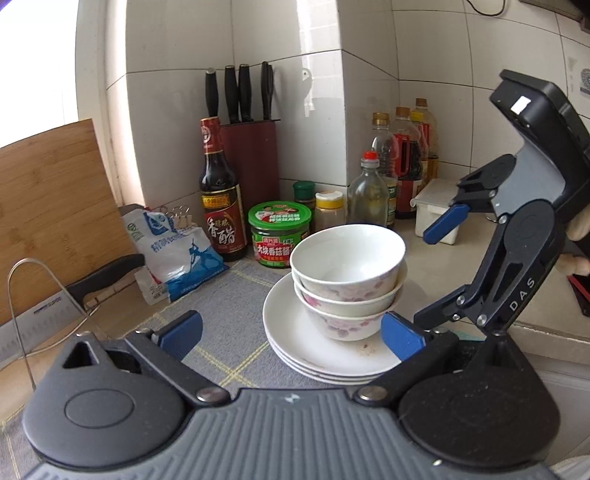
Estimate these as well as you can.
Do you know how wide the dark vinegar bottle located at [220, 187] is (m)? Round it. Just the number. 0.06
Camera-wise, the green-lidded jar located at [279, 225] or the bowl located at [345, 262], which is closer? bowl
Which sits in front relative to the camera, the knife block or the top plate? top plate
